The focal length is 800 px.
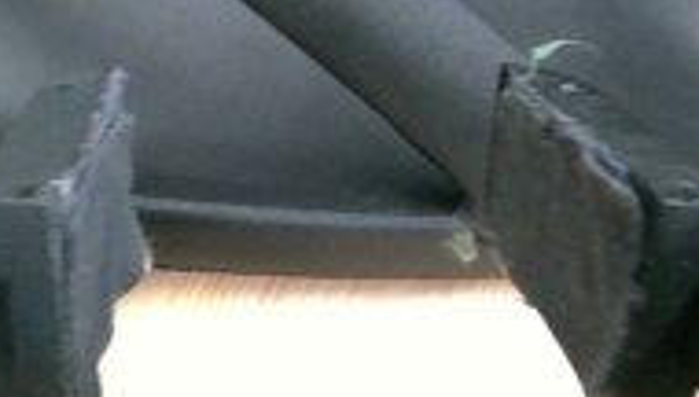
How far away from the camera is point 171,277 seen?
0.508ft

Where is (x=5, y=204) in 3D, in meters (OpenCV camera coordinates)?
(-0.030, 0.001, 0.066)

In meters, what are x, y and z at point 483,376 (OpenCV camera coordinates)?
(0.028, 0.038, 0.183)

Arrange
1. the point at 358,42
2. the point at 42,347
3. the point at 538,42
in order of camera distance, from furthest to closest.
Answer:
the point at 538,42, the point at 358,42, the point at 42,347

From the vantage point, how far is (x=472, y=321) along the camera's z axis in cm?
18.6

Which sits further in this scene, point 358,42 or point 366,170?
point 366,170

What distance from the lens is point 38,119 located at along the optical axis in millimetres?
83

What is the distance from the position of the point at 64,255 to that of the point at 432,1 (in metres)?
0.078

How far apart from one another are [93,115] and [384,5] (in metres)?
0.055

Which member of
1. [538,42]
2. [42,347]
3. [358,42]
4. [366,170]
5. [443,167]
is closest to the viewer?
[42,347]

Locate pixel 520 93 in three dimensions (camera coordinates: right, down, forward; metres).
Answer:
(0.020, -0.013, 0.099)

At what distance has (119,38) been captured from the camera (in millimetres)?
155

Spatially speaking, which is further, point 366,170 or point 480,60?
point 366,170

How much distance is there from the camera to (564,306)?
3.60 inches

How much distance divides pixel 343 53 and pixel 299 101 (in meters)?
0.044

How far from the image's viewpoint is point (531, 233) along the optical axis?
99 mm

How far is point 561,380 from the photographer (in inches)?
7.58

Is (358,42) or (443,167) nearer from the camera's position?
(358,42)

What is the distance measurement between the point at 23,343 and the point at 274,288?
95mm

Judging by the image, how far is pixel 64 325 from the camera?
0.070 metres

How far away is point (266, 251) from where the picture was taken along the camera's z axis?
0.158 metres

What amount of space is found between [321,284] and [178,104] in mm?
48

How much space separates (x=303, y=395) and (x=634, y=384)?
0.288 feet
